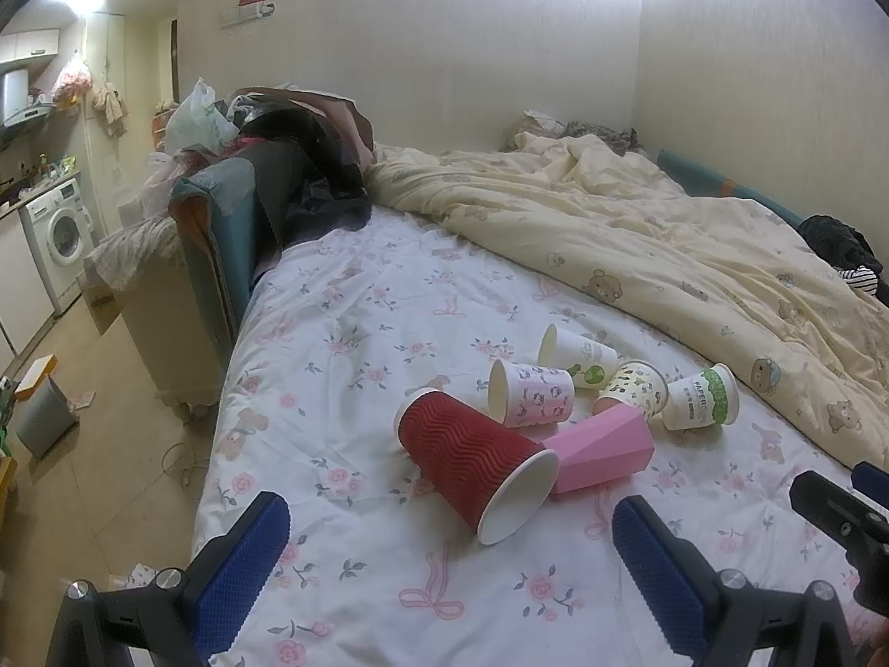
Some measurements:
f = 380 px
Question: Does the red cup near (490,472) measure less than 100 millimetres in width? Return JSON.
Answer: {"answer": true}

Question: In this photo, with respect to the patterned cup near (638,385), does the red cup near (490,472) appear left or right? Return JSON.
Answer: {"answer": "left"}

